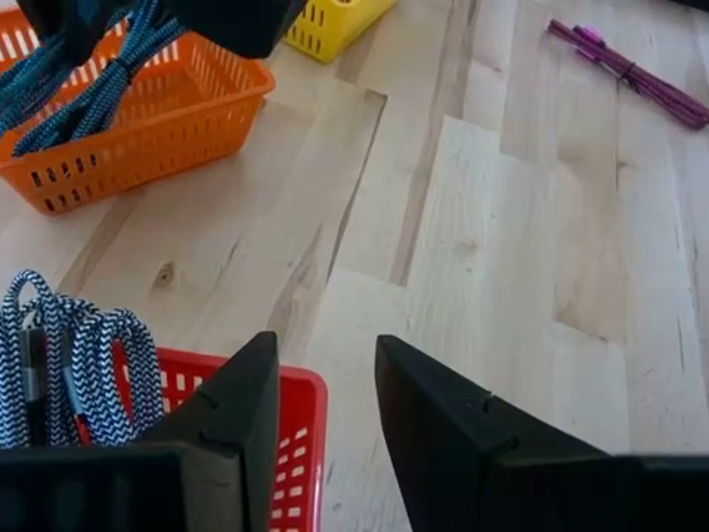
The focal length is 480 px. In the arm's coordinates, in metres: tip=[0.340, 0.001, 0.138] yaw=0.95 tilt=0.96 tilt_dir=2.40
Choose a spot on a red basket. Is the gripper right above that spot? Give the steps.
Red basket: pixel (300, 435)
Going straight down, the gripper lands at: (264, 475)
Offset right in the picture: about 0.007 m
Offset up in the picture: about 0.005 m
Picture right, in the arm's axes = (cos(yaw), sin(yaw)) = (cos(0.95), sin(0.95)) = (0.582, 0.813)
Picture up, in the arm's axes = (-sin(yaw), cos(yaw)) = (-0.813, 0.582)
Move = offset right * picture right + offset up * picture up = 0.007 * (0.582, 0.813) + 0.005 * (-0.813, 0.582) = (0.000, 0.009) m
Target = tip + move = (0.340, 0.001) + (0.000, 0.009) = (0.340, 0.010) m
Length of the move = sqrt(0.000^2 + 0.009^2) = 0.009 m
Lined up (within 0.02 m)? 0.009 < 0.02, so yes
